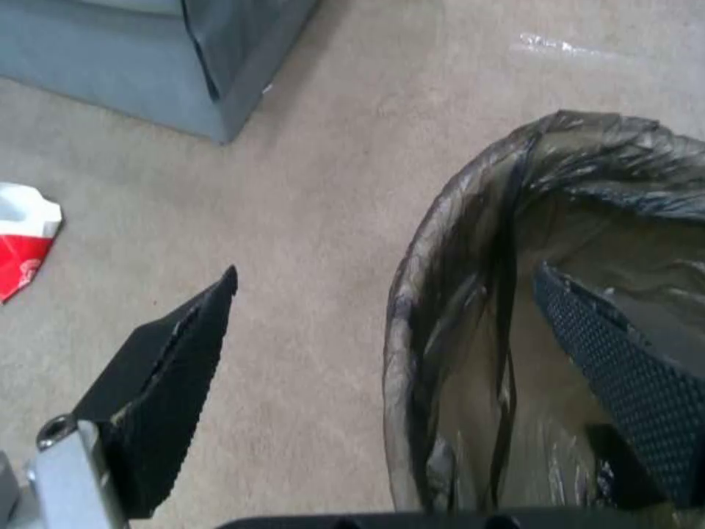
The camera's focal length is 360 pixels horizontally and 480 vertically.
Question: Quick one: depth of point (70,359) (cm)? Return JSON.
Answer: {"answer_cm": 44.5}

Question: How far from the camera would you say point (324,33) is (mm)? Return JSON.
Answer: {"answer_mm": 733}

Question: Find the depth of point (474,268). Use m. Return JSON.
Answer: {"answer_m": 0.248}

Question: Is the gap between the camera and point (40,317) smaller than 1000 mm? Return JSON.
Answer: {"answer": true}

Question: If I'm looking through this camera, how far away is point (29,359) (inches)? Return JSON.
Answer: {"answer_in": 17.3}

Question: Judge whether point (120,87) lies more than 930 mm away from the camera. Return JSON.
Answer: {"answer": false}

